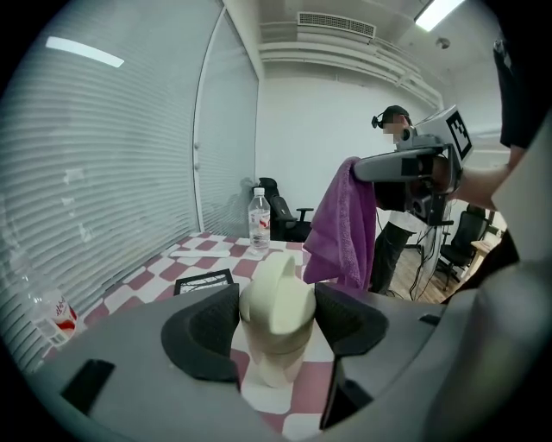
Prompt: From this vantage point, how far off is point (243, 302) in centimetres? Spell it out.
Response: Eight centimetres.

Prompt: Which is nearer in depth, point (315, 128) or point (174, 226)?
Response: Point (174, 226).

Prompt: distance from point (184, 214) to point (282, 143) in centimetres? Spell it out.
Response: One hundred forty-three centimetres.

Prompt: What distance is point (178, 265) from the camera at in centimetres? Spell it out.
Response: Thirty-six centimetres.

Prompt: Need to know if point (282, 143) is further from the camera than point (184, 214). True or false?
Response: True.

Prompt: need distance point (315, 128) to point (249, 135)
Report lengths in centimetres. Spell it out.
Response: Eighty-four centimetres.

Prompt: Point (249, 135) — depth in centimetres? Spell it out.
Response: One hundred twenty-seven centimetres.

Prompt: If you measured straight from point (178, 265) to point (174, 226) with a ruler, what would you get in centimetres? Spell it out.
Response: Twenty-three centimetres.

